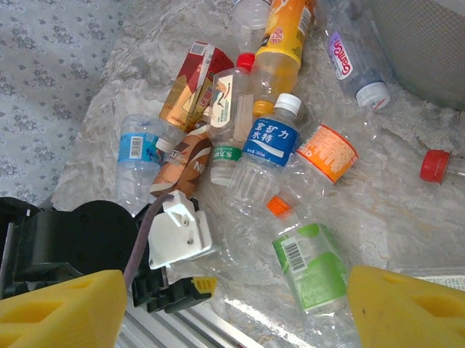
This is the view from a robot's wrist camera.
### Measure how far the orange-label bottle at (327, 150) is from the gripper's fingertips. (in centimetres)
about 23.4 cm

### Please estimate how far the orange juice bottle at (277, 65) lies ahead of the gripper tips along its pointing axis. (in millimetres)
about 323 mm

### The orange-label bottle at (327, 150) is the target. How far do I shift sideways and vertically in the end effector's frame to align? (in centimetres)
9.8 cm right; 3.2 cm down

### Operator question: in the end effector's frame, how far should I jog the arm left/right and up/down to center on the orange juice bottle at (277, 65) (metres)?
0.057 m right; 0.043 m up

